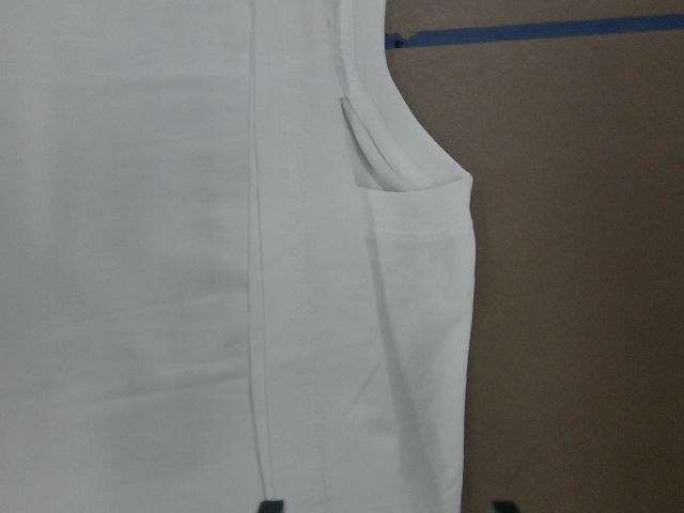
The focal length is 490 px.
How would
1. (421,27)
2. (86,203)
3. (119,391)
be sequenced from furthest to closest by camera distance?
(421,27), (86,203), (119,391)

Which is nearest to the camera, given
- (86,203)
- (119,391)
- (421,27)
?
(119,391)

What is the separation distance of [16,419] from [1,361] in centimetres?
2.8

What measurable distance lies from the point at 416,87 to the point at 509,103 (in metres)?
0.051

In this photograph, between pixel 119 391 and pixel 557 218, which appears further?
pixel 557 218

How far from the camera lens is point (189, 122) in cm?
26.1

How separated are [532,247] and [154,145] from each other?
7.93 inches

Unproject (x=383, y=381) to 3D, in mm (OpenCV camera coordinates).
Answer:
(19, 59, 231)

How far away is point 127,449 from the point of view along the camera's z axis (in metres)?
0.225

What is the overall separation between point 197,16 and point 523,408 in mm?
267

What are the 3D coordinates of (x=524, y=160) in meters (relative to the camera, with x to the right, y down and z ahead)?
(0.095, -0.050, 0.260)

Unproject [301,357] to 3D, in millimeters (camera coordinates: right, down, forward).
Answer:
(-20, 48, 233)

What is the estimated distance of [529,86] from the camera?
27.1 centimetres

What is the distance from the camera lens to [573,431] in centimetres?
22.9

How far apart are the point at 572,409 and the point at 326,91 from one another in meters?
0.200

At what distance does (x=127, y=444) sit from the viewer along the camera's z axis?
22.6 cm

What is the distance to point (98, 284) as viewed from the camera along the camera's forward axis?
24.2cm

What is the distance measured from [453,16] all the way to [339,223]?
0.460 feet

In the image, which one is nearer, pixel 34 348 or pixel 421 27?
pixel 34 348

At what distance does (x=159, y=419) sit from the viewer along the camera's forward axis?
22.8 centimetres

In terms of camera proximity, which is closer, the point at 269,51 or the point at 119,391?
the point at 119,391

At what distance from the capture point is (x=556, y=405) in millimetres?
232

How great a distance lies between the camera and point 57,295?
0.241m
